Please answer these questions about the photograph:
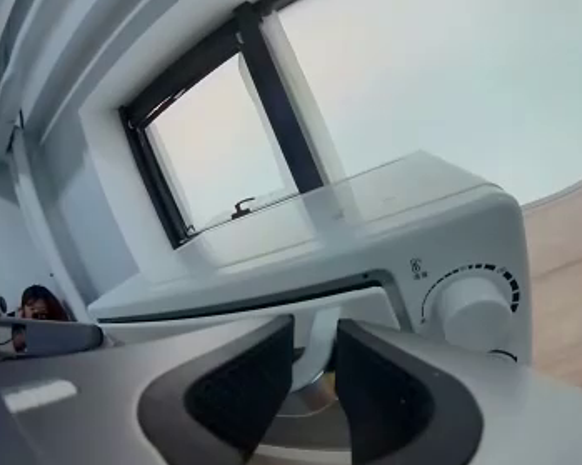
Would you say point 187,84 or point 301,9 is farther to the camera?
point 187,84

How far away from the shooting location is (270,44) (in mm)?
839

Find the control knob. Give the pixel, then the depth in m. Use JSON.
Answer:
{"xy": [467, 304], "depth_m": 0.104}

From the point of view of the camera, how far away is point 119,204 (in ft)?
3.77

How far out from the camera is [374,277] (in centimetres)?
12.6

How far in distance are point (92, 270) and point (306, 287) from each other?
6.006 feet

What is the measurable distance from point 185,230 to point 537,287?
4.881 ft

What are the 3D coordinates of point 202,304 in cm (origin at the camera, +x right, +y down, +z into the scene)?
(-6.4, 5.3, 17.9)

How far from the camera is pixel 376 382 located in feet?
0.27

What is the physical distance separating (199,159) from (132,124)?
0.48 m

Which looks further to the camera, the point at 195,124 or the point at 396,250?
the point at 195,124

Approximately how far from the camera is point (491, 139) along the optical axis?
0.72 metres

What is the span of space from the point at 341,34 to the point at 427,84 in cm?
39.5

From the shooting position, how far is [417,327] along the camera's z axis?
130mm

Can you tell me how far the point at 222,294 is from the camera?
0.17 m

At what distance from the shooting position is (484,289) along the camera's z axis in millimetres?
102

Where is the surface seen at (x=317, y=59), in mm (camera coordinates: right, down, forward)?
(96, -689, 846)

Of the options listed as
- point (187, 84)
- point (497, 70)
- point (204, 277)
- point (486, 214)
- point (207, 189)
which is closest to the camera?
point (486, 214)
